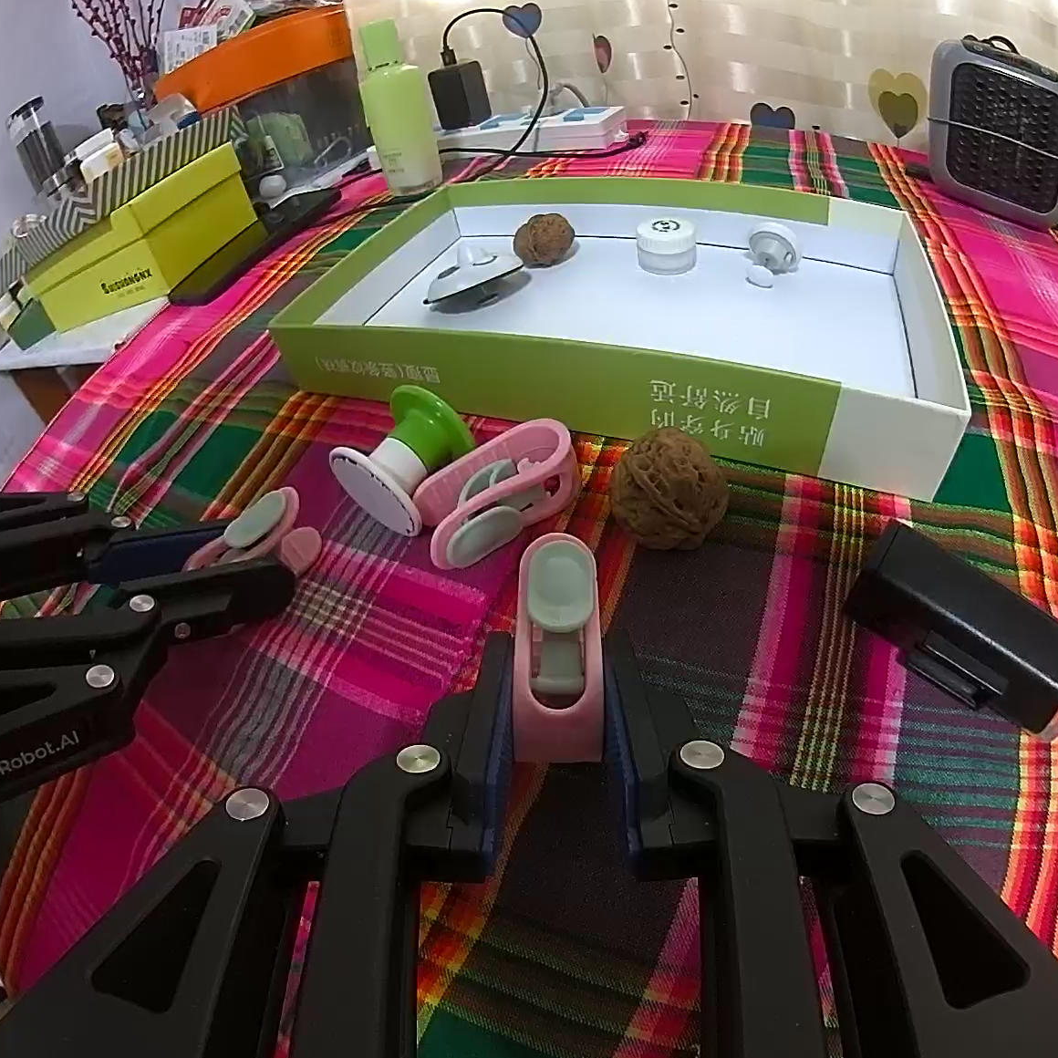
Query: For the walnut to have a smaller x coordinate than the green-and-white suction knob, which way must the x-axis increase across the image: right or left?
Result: left
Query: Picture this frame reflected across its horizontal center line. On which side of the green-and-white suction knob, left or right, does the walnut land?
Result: right
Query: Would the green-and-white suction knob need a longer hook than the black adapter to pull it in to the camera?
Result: no
